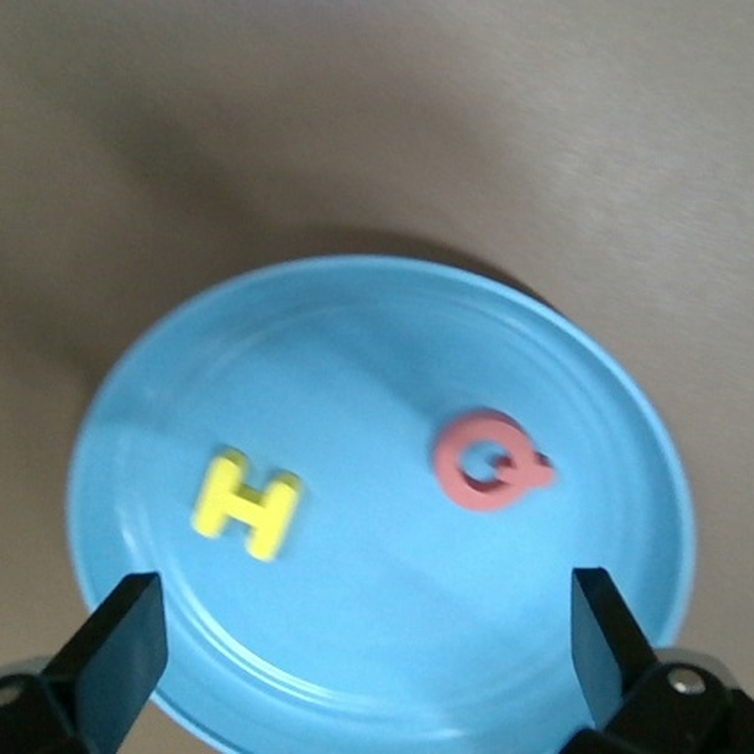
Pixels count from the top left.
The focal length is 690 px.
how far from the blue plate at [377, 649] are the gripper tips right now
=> 10.5 cm
